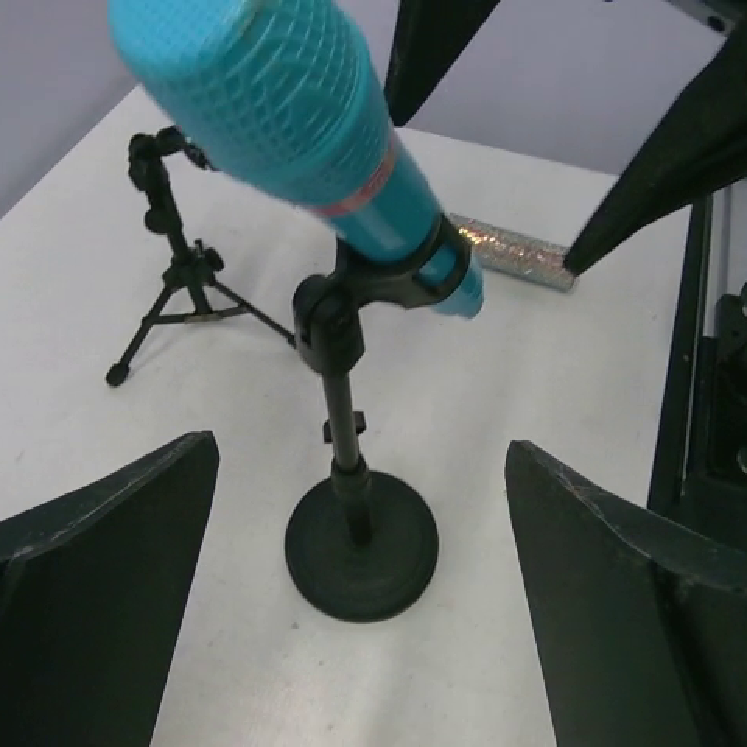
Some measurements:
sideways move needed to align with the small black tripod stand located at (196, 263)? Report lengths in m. left: 0.151 m
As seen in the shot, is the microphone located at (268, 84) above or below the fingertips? above
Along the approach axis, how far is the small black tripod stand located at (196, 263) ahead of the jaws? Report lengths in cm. approx. 31.4 cm
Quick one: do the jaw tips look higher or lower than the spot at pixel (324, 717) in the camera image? higher
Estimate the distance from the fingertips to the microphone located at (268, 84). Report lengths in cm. approx. 8.2 cm
